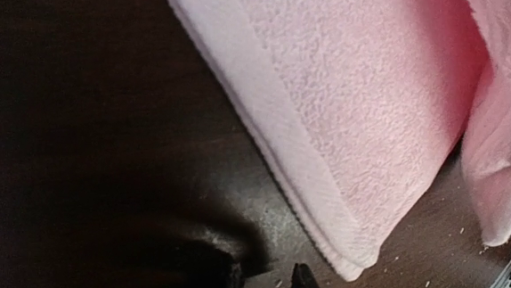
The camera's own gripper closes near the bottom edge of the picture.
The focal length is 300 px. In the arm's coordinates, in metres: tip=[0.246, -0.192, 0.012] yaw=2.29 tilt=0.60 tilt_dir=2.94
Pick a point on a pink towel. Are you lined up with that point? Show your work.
Pink towel: at (324, 10)
Going straight down, the gripper lands at: (256, 268)
Error right in the image ≈ 0.023 m
Error up in the image ≈ 0.092 m
Image right, in the arm's axes = (cos(yaw), sin(yaw)) = (cos(2.29), sin(2.29)) = (-0.659, 0.752)
Image up, in the arm's axes = (-sin(yaw), cos(yaw)) = (-0.752, -0.659)
Move = error right × image right + error up × image up = 0.023 × (-0.659, 0.752) + 0.092 × (-0.752, -0.659) = (-0.084, -0.043) m
Target = tip + move = (0.246, -0.192) + (-0.084, -0.043) = (0.162, -0.235) m
Length of the move = √((-0.084)² + (-0.043)²) = 0.094 m
Lined up (within 0.02 m)? 0.094 ≥ 0.02, so no
